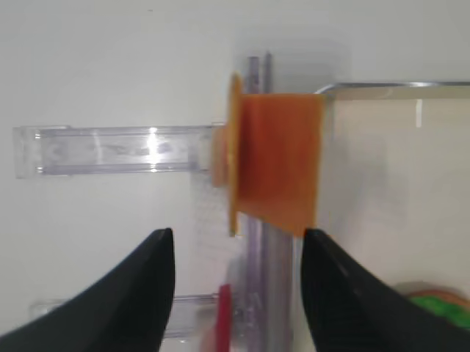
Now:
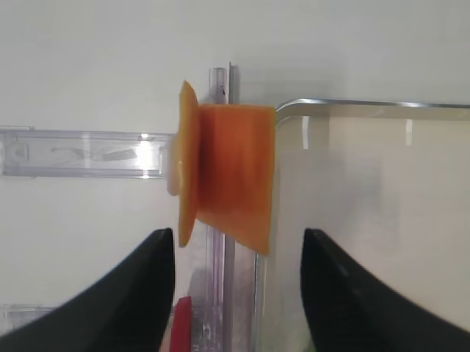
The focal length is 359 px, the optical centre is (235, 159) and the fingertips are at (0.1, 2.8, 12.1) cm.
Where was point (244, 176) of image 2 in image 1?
[287, 163]
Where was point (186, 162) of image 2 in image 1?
[237, 154]
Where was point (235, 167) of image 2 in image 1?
[278, 155]
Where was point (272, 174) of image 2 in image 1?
[318, 161]
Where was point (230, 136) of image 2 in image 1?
[274, 125]
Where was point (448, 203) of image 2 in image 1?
out of view
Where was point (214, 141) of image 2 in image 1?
[257, 131]
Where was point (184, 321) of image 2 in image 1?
[225, 308]
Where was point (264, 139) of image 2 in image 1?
[311, 127]
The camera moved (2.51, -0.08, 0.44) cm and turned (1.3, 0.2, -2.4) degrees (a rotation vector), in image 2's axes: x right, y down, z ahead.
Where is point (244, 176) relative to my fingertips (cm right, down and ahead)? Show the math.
Same point in image 1: (287, 163)
Lens distortion: small
With the camera's turn undone = (287, 163) rotated by (-1.3, -0.2, 2.4) degrees = (285, 173)
Shift in x = 285 - 244 = 41 px
Pixels from centre = 285 - 235 = 50 px
Depth = (focal length * move right - pixels from centre * move ahead) / shift = (359 * 2.51 - 50 * 0.44) / 41 = (901.09 - 22) / 41 = 879.09 / 41 = 21.4 cm
Right of the camera = (x - centre x) * depth / focal length = (244 - 235) * 21.4 / 359 = 0.5 cm
Down from the camera = (y - centre y) * depth / focal length = (176 - 159) * 21.4 / 359 = 1.0 cm
From the fingertips = (right, down, depth) - fingertips = (0.5, 1.0, 21.4) - (0.1, 2.8, 12.1) = (0.4, -1.8, 9.3) cm
Between the fingers? no
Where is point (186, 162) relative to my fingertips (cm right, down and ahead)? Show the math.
Same point in image 1: (237, 154)
Lens distortion: small
With the camera's turn undone = (237, 154) rotated by (-1.3, -0.2, 2.4) degrees = (236, 162)
Shift in x = 236 - 186 = 50 px
Pixels from centre = 236 - 235 = 1 px
Depth = (focal length * move right - pixels from centre * move ahead) / shift = (359 * 2.51 - 1 * 0.44) / 50 = (901.09 - 0.44) / 50 = 900.65 / 50 = 18.0 cm
Right of the camera = (x - centre x) * depth / focal length = (186 - 235) * 18.0 / 359 = -2.5 cm
Down from the camera = (y - centre y) * depth / focal length = (162 - 159) * 18.0 / 359 = 0.2 cm
From the fingertips = (right, down, depth) - fingertips = (-2.5, 0.2, 18.0) - (0.1, 2.8, 12.1) = (-2.6, -2.6, 5.9) cm
Between the fingers? no
